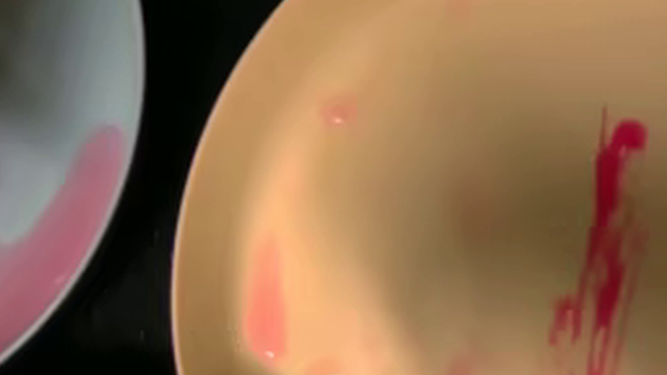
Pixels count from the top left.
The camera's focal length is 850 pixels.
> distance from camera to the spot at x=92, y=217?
approximately 21.9 centimetres
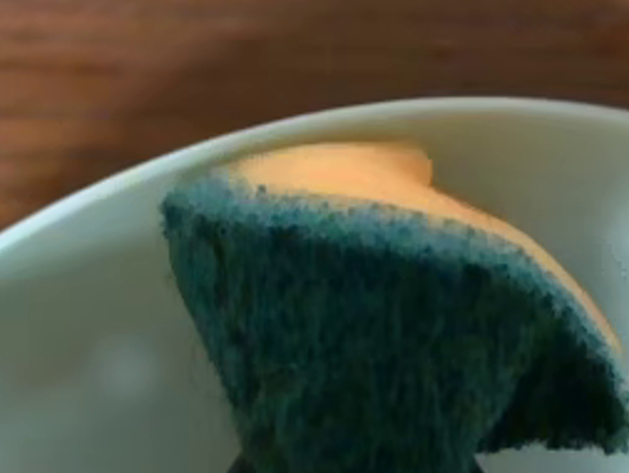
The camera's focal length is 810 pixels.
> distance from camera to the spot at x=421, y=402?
approximately 6.7 centimetres
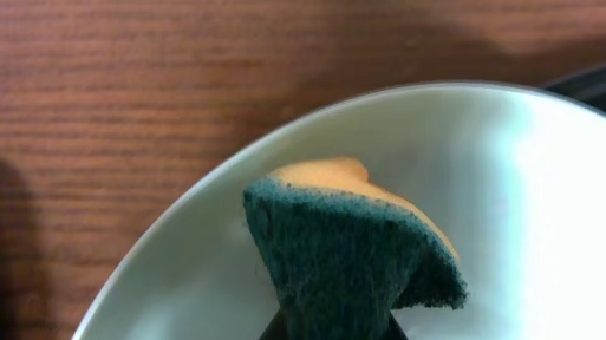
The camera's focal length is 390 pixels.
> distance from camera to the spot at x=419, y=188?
approximately 11.6 centimetres
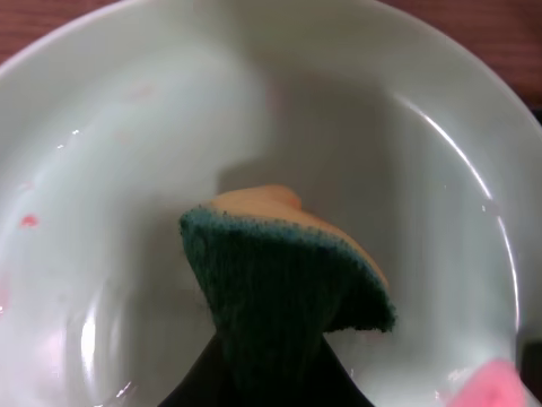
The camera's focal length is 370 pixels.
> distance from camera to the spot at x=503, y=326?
approximately 12.3 centimetres
